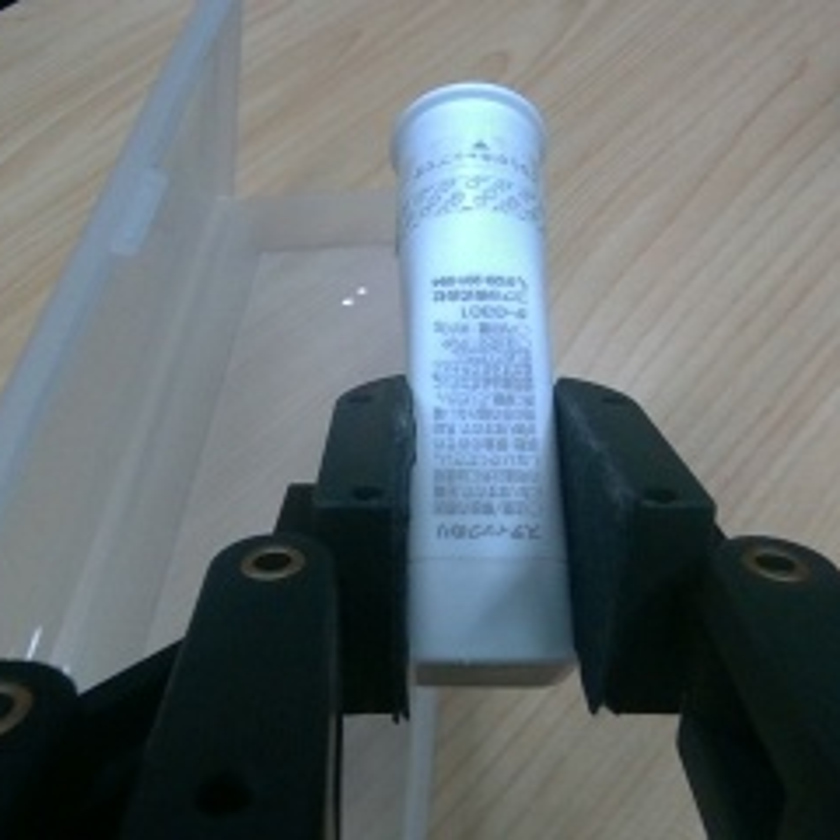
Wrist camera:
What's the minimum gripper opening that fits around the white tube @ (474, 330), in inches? 0.8in
